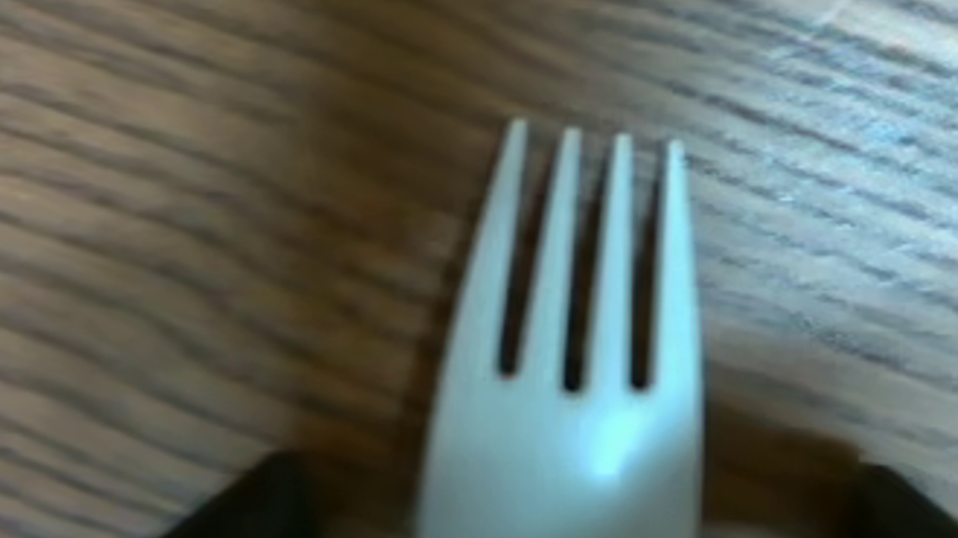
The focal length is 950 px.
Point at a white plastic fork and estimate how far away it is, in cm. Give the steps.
Pixel: (563, 469)
Edges: (438, 395), (699, 425)
Apparent size = √((699 - 438)² + (425 - 395)²) = 263 px
Physical size ≈ 2.6 cm
Distance = focal length · physical size / apparent size = 950 · 2.6 / 263 = 9.4 cm
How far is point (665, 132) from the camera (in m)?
0.096
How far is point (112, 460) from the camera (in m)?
0.099
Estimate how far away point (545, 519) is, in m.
0.089
